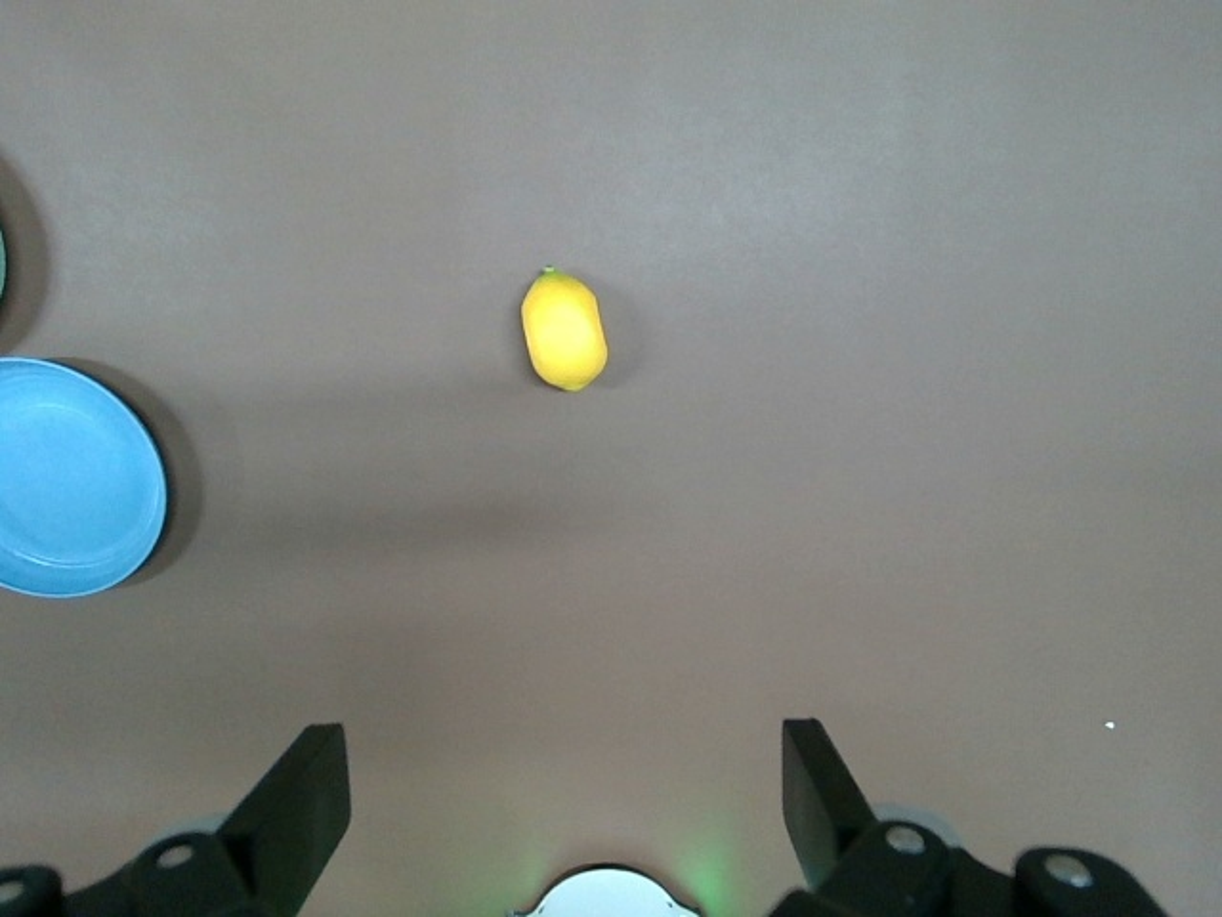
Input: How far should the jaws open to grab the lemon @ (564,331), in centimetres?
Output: About 5.9 centimetres.
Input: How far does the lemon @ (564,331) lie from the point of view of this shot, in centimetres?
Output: About 52.6 centimetres.
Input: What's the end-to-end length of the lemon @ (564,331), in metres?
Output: About 0.091 metres.
